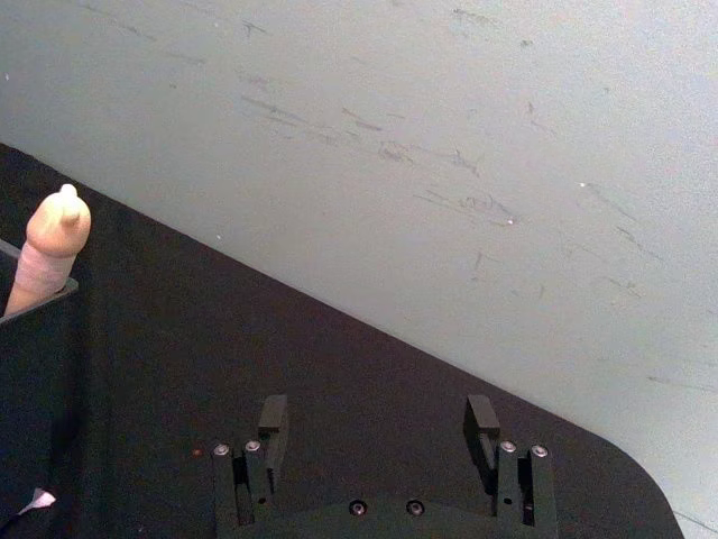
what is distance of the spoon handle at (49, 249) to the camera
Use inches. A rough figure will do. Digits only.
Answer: 6
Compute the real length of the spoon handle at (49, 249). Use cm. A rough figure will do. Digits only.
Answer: 5
